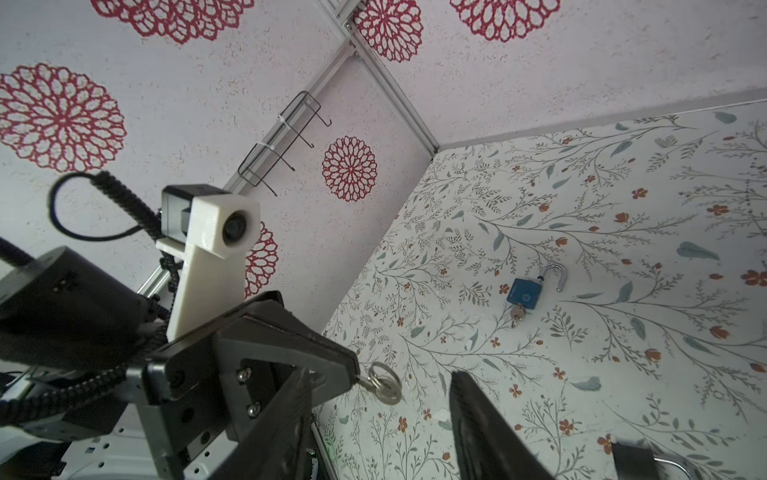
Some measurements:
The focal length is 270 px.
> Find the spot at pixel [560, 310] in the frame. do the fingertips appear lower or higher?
lower
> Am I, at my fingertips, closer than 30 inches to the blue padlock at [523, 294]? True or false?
true
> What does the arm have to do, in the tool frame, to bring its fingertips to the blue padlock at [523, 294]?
8.1 inches right, 6.2 inches down, 9.5 inches forward
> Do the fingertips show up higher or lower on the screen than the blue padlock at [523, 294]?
lower
